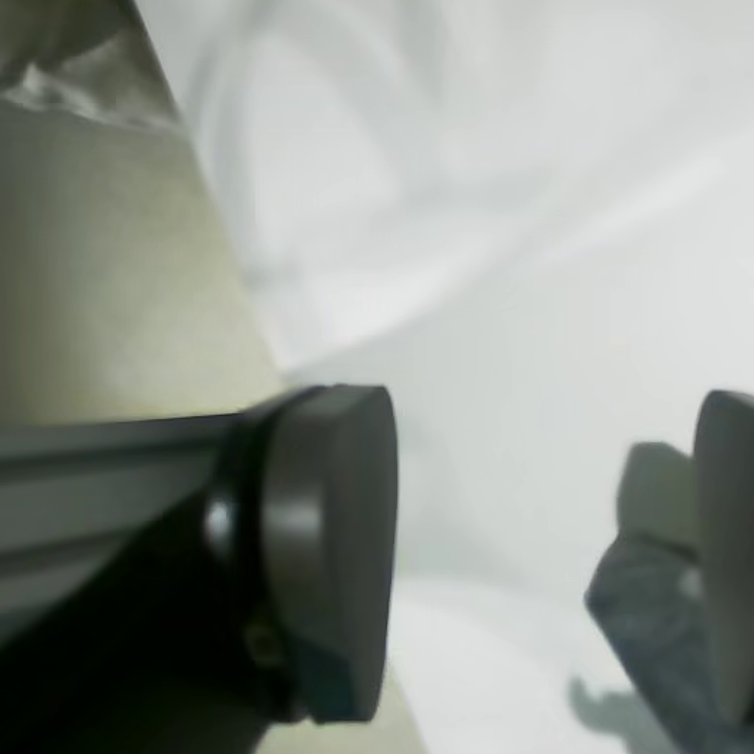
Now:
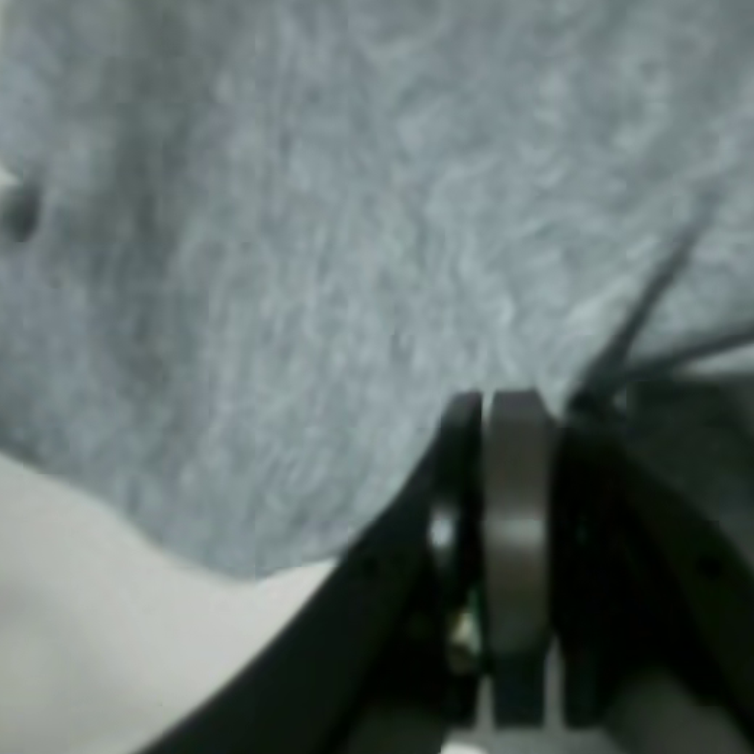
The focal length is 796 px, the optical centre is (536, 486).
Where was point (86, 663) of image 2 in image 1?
[421, 494]
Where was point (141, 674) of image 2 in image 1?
[457, 517]
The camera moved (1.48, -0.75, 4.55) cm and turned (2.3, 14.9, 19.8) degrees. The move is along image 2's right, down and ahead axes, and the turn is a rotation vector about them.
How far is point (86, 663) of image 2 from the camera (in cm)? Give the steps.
Match in image 1: (421, 494)
Lens distortion: small
Without the rotation = (421, 494) rotated by (-2.3, -14.9, -19.8) degrees = (216, 606)
Disparity in x = 216 - 86 = 130 px
Pixels from centre = 216 - 536 = -320 px
Depth = (focal length × move right - pixels from centre × move ahead) / disparity = (796 × 1.48 - (-320) × 4.55) / 130 = (1178.08 - (-1456)) / 130 = 2634.08 / 130 = 20.3 cm
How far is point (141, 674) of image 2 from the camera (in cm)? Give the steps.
Match in image 1: (457, 517)
Lens distortion: small
Without the rotation = (457, 517) rotated by (-2.3, -14.9, -19.8) degrees = (263, 615)
Disparity in x = 263 - 141 = 122 px
Pixels from centre = 263 - 536 = -273 px
Depth = (focal length × move right - pixels from centre × move ahead) / disparity = (796 × 1.48 - (-273) × 4.55) / 122 = (1178.08 - (-1242.15)) / 122 = 2420.23 / 122 = 19.8 cm
